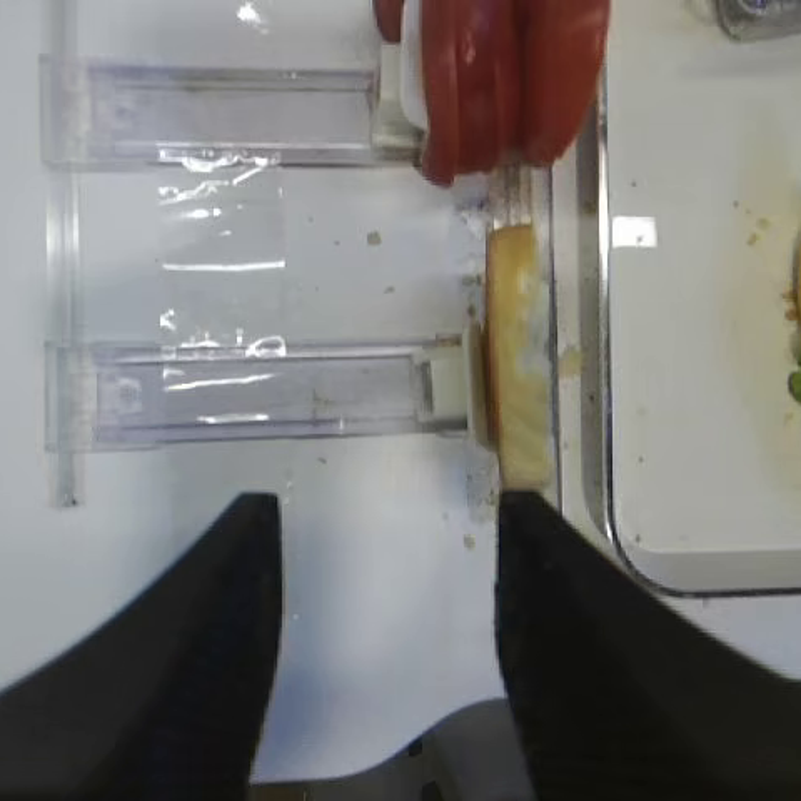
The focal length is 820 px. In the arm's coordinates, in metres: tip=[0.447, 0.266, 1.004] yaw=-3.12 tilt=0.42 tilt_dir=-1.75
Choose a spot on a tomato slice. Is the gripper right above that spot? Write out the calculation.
Tomato slice: pixel (566, 32)
Going straight down, the gripper lands at: (338, 456)
Offset right in the image ≈ 0.065 m
Offset up in the image ≈ 0.131 m
Image right, in the arm's axes = (cos(yaw), sin(yaw)) = (cos(-3.12), sin(-3.12)) = (-1.000, -0.022)
Image up, in the arm's axes = (-sin(yaw), cos(yaw)) = (0.022, -1.000)
Move = offset right × image right + offset up × image up = 0.065 × (-1.000, -0.022) + 0.131 × (0.022, -1.000) = (-0.062, -0.132) m
Target = tip + move = (0.447, 0.266) + (-0.062, -0.132) = (0.385, 0.134) m
Distance to move = √((-0.062)² + (-0.132)²) = 0.146 m
Lined up (within 0.02 m)? 0.146 ≥ 0.02, so no
